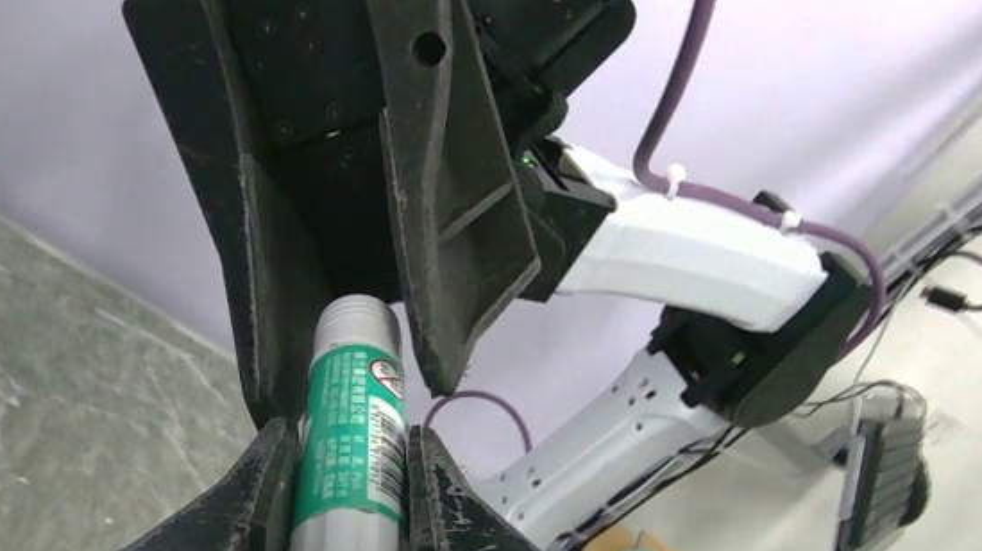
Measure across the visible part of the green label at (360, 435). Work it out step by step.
True span: about 1.7 cm
Endpoints: (305, 434), (405, 437)
Span in pixels = sqrt((405 - 305)^2 + (437 - 434)^2) = 100 px
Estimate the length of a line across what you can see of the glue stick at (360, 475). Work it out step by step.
True span: about 1.6 cm
Endpoints: (299, 475), (403, 475)
Span in pixels = 403 - 299 = 104 px
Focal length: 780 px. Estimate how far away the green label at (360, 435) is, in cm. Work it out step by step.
Depth = focal length * true span / span in pixels = 780 * 1.7 / 100 = 13.3 cm
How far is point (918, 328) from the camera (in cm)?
104.0
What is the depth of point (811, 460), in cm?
93.1
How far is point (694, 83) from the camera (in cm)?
73.7
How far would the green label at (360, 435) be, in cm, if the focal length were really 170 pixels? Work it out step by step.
Depth = focal length * true span / span in pixels = 170 * 1.7 / 100 = 2.9 cm
